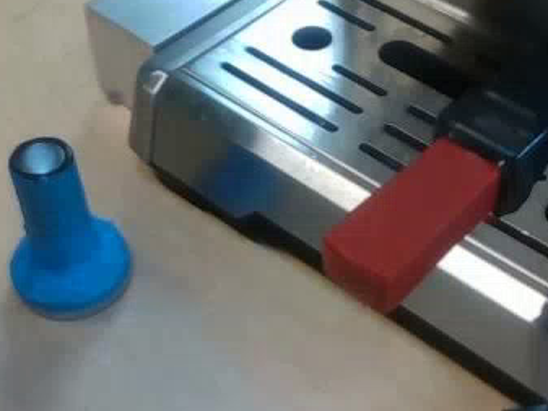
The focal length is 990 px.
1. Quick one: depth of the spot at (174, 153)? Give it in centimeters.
44 cm
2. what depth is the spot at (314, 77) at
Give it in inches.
17 in
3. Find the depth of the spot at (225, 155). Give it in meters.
0.42 m
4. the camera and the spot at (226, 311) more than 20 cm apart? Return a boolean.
true
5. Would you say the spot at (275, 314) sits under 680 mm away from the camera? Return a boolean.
true
